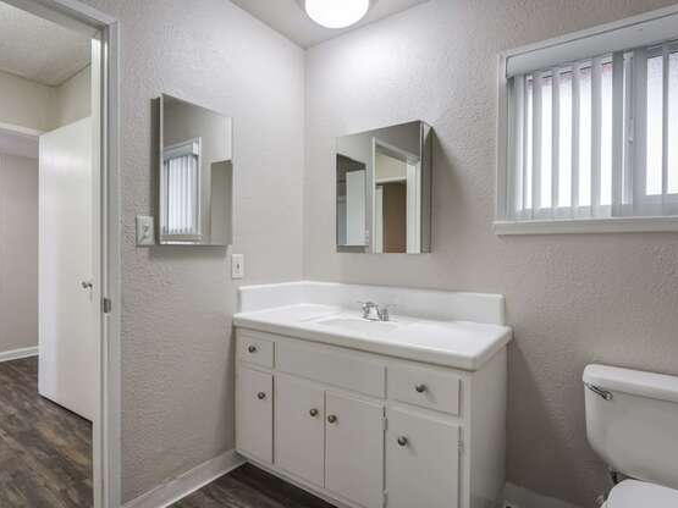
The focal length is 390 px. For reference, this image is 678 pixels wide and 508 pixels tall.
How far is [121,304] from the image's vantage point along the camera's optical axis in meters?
1.48

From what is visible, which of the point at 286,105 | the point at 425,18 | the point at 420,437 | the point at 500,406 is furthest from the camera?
the point at 286,105

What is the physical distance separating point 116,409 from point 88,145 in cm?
172

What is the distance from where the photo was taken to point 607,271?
1.52 m

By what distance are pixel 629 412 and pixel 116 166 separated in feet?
6.60

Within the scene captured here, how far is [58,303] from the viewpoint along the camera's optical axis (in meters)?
2.60

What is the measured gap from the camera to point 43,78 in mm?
2839

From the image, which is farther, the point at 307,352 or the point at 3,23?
the point at 3,23

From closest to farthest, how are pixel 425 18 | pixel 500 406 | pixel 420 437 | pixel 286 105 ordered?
pixel 420 437 → pixel 500 406 → pixel 425 18 → pixel 286 105

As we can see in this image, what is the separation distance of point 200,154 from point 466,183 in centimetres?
124

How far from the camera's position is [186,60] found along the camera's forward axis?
1721 millimetres

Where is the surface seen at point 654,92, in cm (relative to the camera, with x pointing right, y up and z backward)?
(113, 58, -145)

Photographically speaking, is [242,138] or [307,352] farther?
[242,138]

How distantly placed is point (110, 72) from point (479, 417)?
1852 millimetres

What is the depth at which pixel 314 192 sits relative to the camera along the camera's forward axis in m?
2.33

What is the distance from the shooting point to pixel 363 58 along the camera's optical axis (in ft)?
6.98

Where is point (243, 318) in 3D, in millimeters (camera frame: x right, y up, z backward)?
(-476, -319, -1890)

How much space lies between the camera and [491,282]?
1758mm

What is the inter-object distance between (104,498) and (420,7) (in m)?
2.58

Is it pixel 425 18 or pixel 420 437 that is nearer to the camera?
pixel 420 437

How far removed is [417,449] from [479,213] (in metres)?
1.03

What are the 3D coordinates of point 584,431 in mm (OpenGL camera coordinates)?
(955, -695, -1563)

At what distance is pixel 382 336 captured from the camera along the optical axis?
1.50 meters
